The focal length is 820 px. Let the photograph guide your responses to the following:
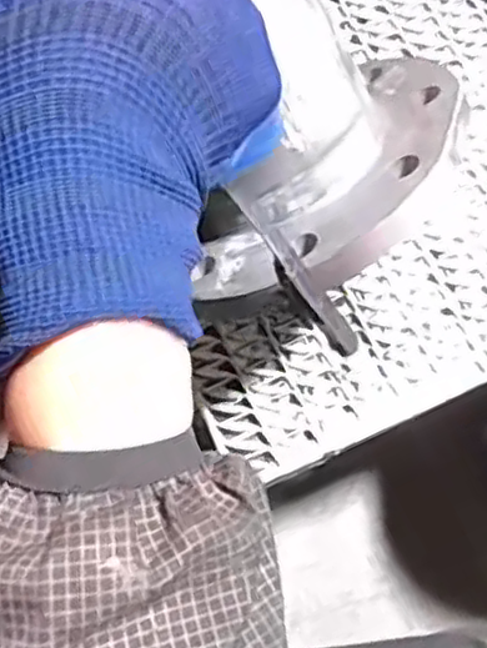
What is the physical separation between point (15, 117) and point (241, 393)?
0.320 meters

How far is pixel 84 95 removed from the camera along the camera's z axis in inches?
8.31

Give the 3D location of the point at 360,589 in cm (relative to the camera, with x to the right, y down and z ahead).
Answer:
(9.6, 21.8, 69.8)

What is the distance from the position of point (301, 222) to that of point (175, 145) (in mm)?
175

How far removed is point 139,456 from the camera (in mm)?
224

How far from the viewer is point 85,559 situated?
0.666 feet

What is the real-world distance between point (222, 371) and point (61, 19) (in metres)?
0.326

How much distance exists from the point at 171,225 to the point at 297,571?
20.91 inches

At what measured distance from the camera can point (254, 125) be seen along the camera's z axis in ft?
0.811

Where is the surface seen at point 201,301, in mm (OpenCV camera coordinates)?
(-20, -12, 397)

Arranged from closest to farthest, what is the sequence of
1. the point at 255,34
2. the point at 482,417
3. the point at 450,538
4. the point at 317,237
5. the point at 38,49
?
the point at 38,49 < the point at 255,34 < the point at 317,237 < the point at 482,417 < the point at 450,538

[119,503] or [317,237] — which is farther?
[317,237]

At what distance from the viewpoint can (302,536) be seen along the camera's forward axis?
2.304ft

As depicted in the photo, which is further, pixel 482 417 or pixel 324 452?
pixel 482 417

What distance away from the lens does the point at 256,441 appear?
1.649 ft

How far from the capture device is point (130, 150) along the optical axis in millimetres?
217

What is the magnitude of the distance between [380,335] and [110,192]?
33.1 cm

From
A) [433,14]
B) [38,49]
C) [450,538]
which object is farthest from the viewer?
[450,538]

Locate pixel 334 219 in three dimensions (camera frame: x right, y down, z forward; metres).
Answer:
(0.043, -0.050, 0.386)

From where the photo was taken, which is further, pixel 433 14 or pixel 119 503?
pixel 433 14

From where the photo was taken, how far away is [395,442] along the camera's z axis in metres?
0.677

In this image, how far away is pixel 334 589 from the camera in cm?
69.9

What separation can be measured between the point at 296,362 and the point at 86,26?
0.333 metres
